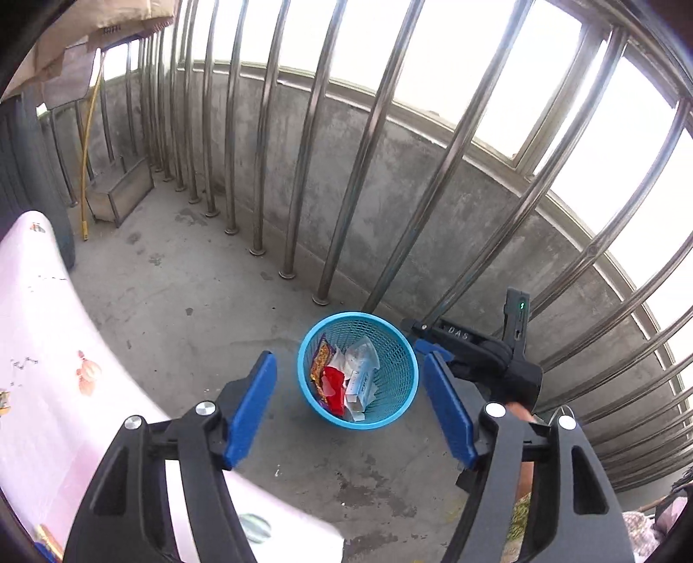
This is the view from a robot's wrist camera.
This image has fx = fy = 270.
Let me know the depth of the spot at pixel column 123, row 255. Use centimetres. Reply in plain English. Maybe 70.9 cm.
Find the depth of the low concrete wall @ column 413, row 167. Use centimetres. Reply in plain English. 51.6 cm from the camera.
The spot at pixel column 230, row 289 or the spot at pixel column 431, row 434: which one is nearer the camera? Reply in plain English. That's the spot at pixel column 431, row 434.
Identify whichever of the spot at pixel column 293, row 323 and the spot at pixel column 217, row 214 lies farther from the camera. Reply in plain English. The spot at pixel column 217, row 214 is more distant.
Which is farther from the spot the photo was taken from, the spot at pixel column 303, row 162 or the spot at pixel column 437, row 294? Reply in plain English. My answer is the spot at pixel column 437, row 294.
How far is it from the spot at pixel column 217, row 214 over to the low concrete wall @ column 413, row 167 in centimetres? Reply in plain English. Around 78.1 cm.
